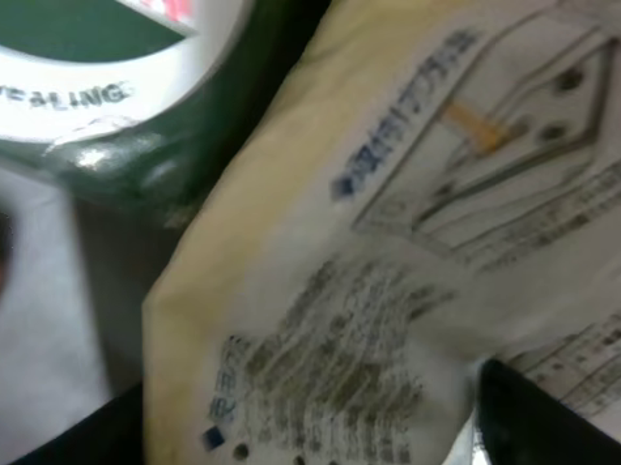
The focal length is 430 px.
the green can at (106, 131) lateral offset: 0.030 m to the left
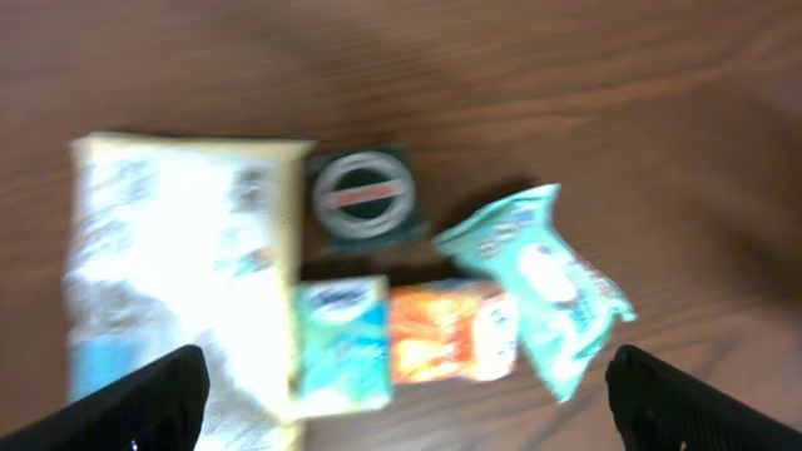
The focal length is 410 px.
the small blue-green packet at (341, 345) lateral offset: 0.035 m to the left
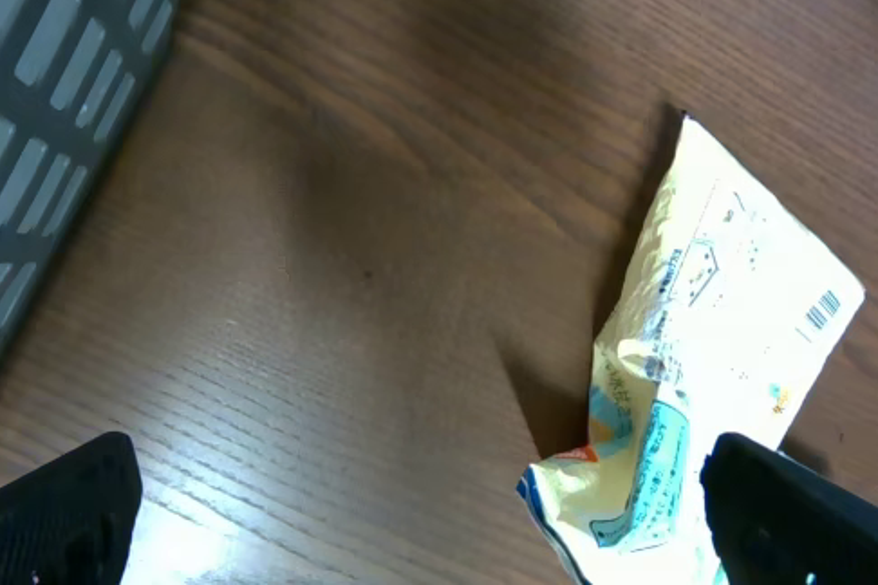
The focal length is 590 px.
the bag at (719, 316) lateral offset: 0.126 m to the right
